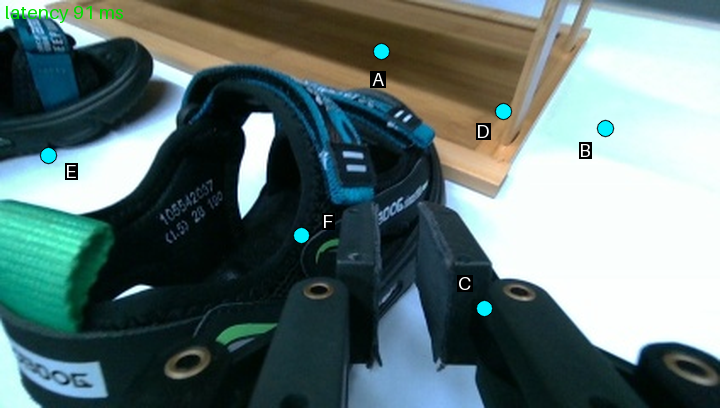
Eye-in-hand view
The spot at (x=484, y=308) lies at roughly 69 millimetres from the camera.
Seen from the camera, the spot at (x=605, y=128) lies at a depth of 234 millimetres.
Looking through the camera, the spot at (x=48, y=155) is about 228 millimetres away.
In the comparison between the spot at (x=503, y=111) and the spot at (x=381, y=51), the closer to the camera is the spot at (x=503, y=111).
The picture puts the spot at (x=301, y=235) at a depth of 86 millimetres.
